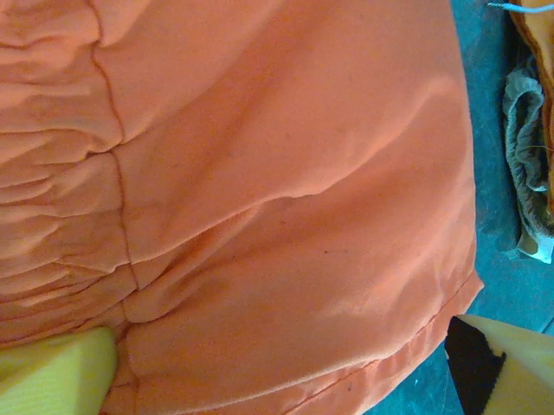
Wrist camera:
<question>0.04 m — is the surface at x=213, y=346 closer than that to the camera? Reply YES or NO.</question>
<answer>NO</answer>
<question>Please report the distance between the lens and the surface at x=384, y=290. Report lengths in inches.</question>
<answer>It's about 5.3 in away.</answer>
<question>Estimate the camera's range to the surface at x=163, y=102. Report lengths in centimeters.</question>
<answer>The camera is 9.4 cm from the surface at x=163, y=102.</answer>
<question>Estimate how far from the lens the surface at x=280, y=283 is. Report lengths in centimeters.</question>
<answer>It's roughly 11.1 cm from the lens.</answer>
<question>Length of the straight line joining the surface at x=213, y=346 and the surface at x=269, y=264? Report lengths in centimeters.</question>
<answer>Somewhere around 3.0 cm.</answer>
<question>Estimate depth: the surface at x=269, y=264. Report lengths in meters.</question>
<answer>The surface at x=269, y=264 sits about 0.110 m away.</answer>
